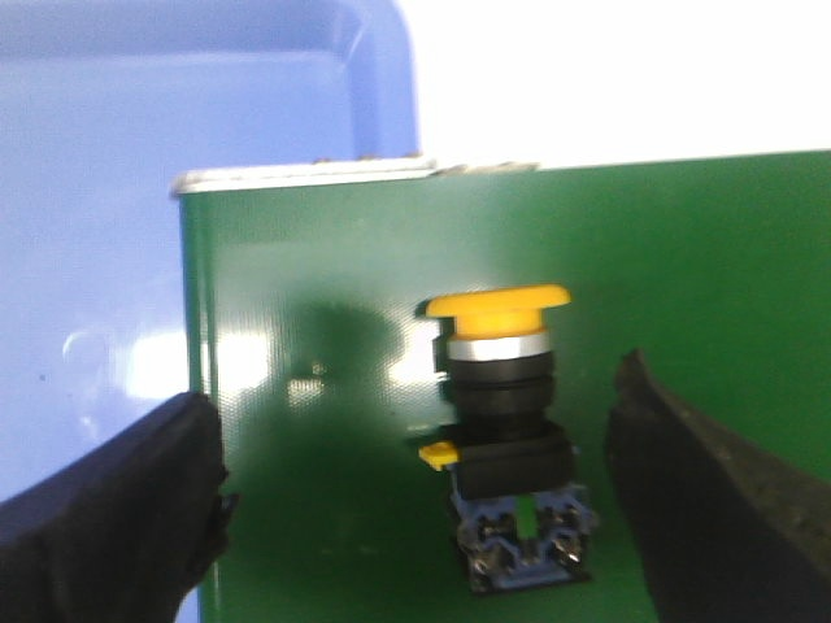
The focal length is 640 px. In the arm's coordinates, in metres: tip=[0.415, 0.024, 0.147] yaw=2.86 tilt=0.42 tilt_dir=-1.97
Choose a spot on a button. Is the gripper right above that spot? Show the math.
Button: at (500, 390)
Spot straight below the gripper: (396, 420)
Offset right in the picture ≈ 0.024 m
Offset up in the picture ≈ 0.011 m
Picture right, in the arm's axes = (cos(yaw), sin(yaw)) = (cos(2.86), sin(2.86)) = (-0.961, 0.278)
Picture up, in the arm's axes = (-sin(yaw), cos(yaw)) = (-0.278, -0.961)
Move = offset right * picture right + offset up * picture up = 0.024 * (-0.961, 0.278) + 0.011 * (-0.278, -0.961) = (-0.026, -0.004) m
Target = tip + move = (0.415, 0.024) + (-0.026, -0.004) = (0.389, 0.020) m
Distance to move = sqrt((-0.026)^2 + (-0.004)^2) = 0.026 m
Lined up (within 0.02 m)? 0.026 >= 0.02, so no
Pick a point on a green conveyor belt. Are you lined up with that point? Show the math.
Green conveyor belt: at (323, 519)
Spot straight below the gripper: (396, 420)
Offset right in the picture ≈ -0.018 m
Offset up in the picture ≈ -0.026 m
Picture right, in the arm's axes = (cos(yaw), sin(yaw)) = (cos(2.86), sin(2.86)) = (-0.961, 0.278)
Picture up, in the arm's axes = (-sin(yaw), cos(yaw)) = (-0.278, -0.961)
Move = offset right * picture right + offset up * picture up = -0.018 * (-0.961, 0.278) + (-0.026) * (-0.278, -0.961) = (0.025, 0.020) m
Target = tip + move = (0.415, 0.024) + (0.025, 0.020) = (0.440, 0.044) m
Distance to move = sqrt(0.025^2 + 0.020^2) = 0.032 m
Lined up (within 0.02 m)? 0.032 >= 0.02, so no
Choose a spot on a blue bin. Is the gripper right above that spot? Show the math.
Blue bin: at (92, 194)
Spot straight below the gripper: (396, 420)
Offset right in the picture ≈ -0.112 m
Offset up in the picture ≈ 0.071 m
Picture right, in the arm's axes = (cos(yaw), sin(yaw)) = (cos(2.86), sin(2.86)) = (-0.961, 0.278)
Picture up, in the arm's axes = (-sin(yaw), cos(yaw)) = (-0.278, -0.961)
Move = offset right * picture right + offset up * picture up = -0.112 * (-0.961, 0.278) + 0.071 * (-0.278, -0.961) = (0.088, -0.099) m
Target = tip + move = (0.415, 0.024) + (0.088, -0.099) = (0.503, -0.075) m
Distance to move = sqrt(0.088^2 + (-0.099)^2) = 0.132 m
Lined up (within 0.02 m)? 0.132 >= 0.02, so no
